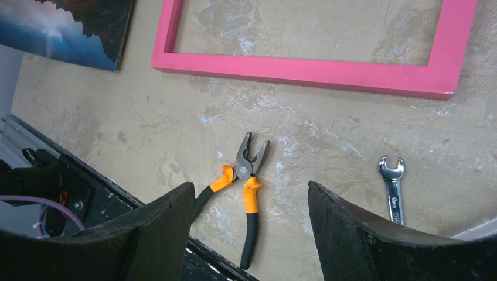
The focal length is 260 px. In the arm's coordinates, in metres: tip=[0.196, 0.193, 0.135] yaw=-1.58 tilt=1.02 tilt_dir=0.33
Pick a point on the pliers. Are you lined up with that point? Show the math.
Pliers: at (245, 168)
Going straight down, the gripper lands at: (308, 182)
Error right in the image ≈ -0.063 m
Error up in the image ≈ 0.015 m
Image right, in the arm's axes = (cos(yaw), sin(yaw)) = (cos(-1.58), sin(-1.58)) = (-0.009, -1.000)
Image up, in the arm's axes = (-sin(yaw), cos(yaw)) = (1.000, -0.009)
Move = error right × image right + error up × image up = -0.063 × (-0.009, -1.000) + 0.015 × (1.000, -0.009) = (0.016, 0.063) m
New position = tip + move = (0.196, 0.193) + (0.016, 0.063) = (0.212, 0.256) m
Distance to move = √(0.016² + 0.063²) = 0.065 m
Lined up (within 0.02 m)? 0.065 ≥ 0.02, so no
